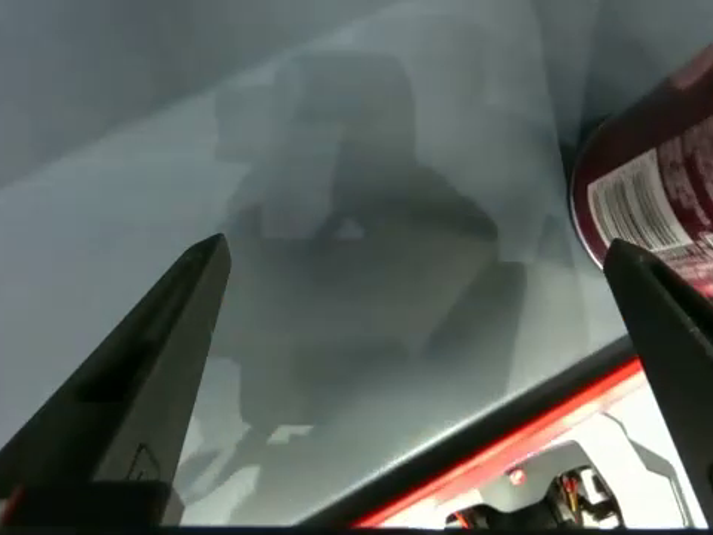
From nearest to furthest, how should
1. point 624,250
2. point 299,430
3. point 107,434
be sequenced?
1. point 107,434
2. point 624,250
3. point 299,430

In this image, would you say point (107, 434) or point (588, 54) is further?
point (588, 54)

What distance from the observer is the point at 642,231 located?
4.91 inches

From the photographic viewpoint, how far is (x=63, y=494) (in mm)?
66

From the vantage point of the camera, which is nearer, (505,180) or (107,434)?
(107,434)

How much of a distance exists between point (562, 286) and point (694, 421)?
64mm

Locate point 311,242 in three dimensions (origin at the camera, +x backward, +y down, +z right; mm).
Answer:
(-151, -7, -14)

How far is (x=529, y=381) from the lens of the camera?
0.145 m

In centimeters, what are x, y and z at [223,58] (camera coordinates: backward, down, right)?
(-15.9, -6.7, -4.3)

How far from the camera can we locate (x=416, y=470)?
145mm

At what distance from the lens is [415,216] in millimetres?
152

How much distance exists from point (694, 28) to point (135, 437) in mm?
201

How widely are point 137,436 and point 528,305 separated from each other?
11.2 centimetres

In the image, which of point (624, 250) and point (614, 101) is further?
point (614, 101)

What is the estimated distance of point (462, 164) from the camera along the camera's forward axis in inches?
6.04

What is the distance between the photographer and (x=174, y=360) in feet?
0.317

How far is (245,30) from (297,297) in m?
0.089

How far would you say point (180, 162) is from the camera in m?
0.155

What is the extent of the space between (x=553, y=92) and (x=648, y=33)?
4.0 centimetres

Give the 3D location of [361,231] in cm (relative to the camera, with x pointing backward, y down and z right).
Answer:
(-15.1, -1.1, 0.2)

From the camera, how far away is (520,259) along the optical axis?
0.149m

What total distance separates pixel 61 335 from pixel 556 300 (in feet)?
0.495

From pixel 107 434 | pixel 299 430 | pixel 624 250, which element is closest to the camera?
pixel 107 434
